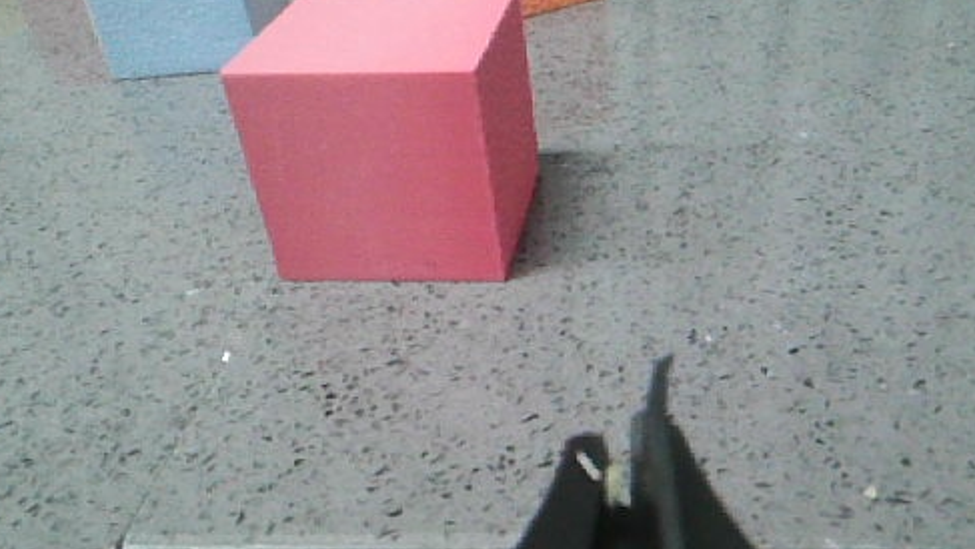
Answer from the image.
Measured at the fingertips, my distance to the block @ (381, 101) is 14.5 cm.
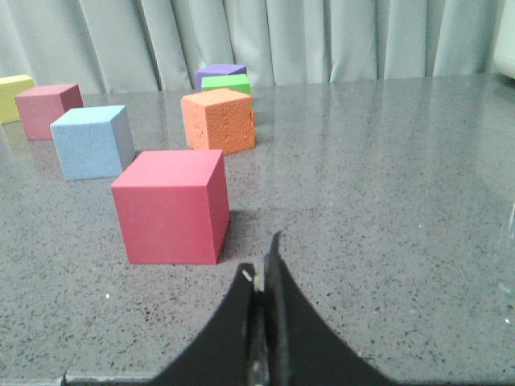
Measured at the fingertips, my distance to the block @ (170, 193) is 14.5 cm.
